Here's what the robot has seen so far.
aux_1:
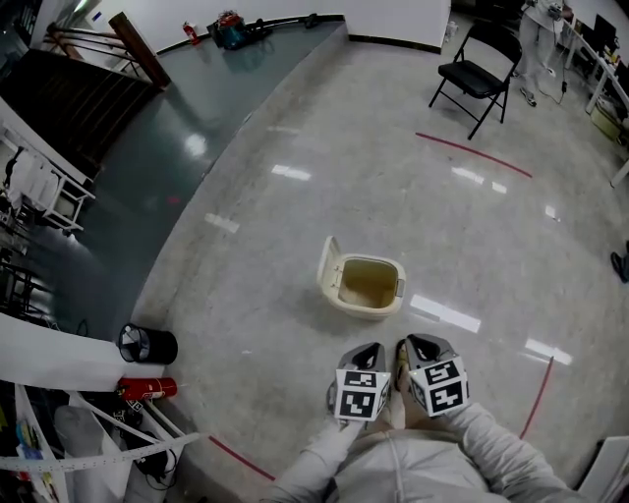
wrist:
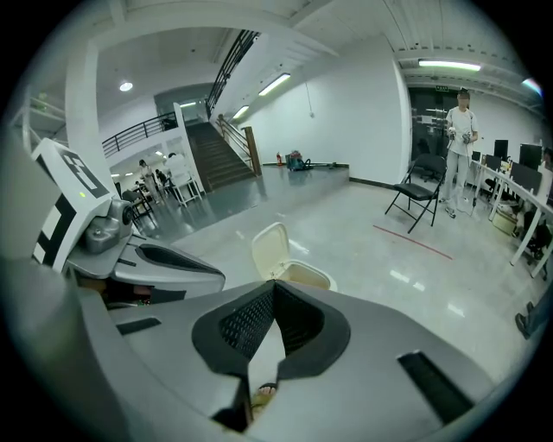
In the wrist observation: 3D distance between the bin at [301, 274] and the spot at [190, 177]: 2.65 meters
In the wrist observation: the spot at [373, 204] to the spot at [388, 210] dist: 0.28 meters
